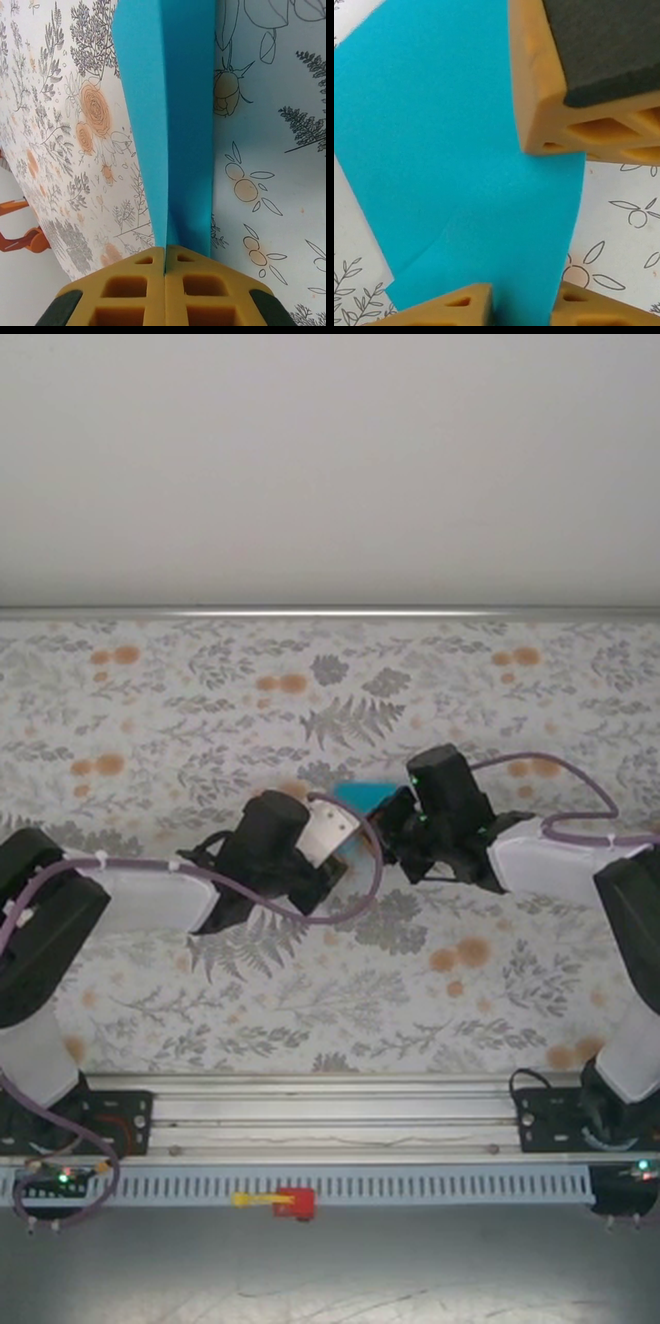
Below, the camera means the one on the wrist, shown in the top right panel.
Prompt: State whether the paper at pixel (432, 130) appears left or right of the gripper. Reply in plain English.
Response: Confirmed: left.

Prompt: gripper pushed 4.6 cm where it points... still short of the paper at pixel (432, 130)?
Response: yes

